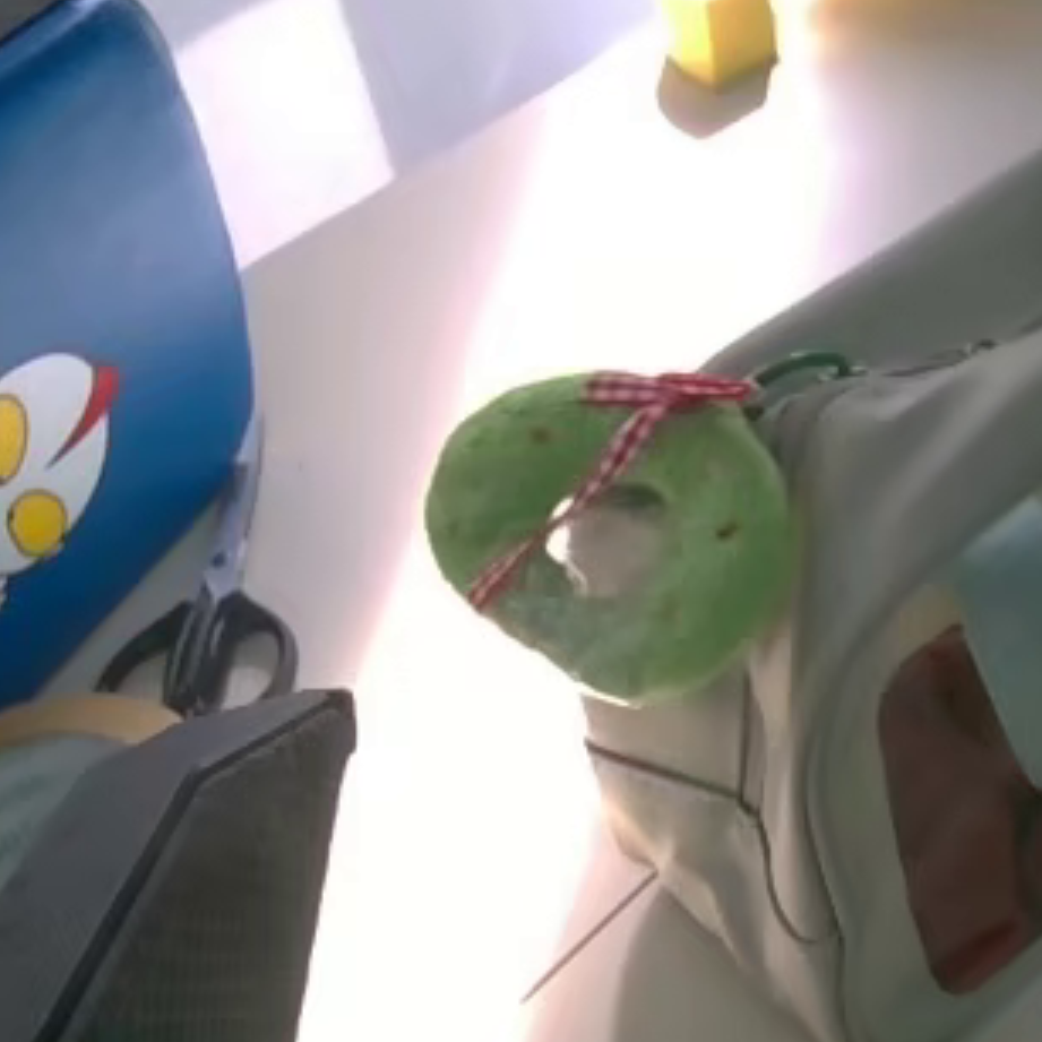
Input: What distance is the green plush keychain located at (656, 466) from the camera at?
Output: 23.2 centimetres
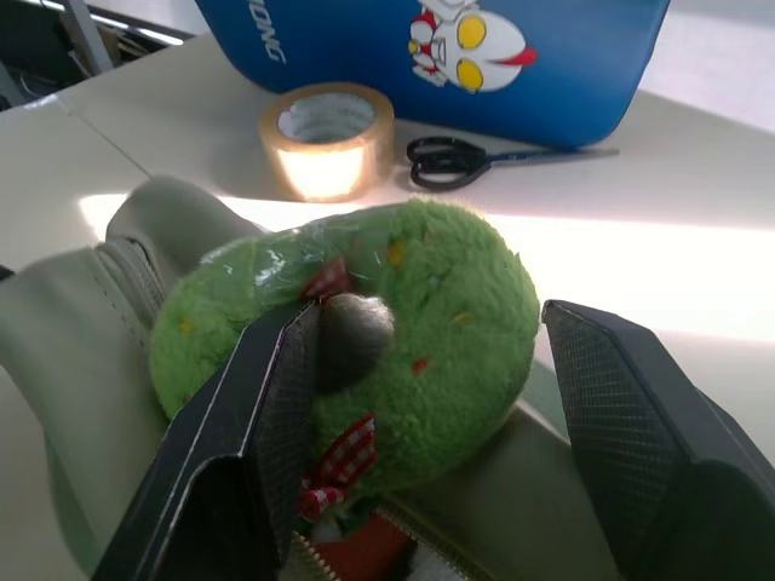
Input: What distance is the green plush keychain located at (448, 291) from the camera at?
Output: 9.2 centimetres
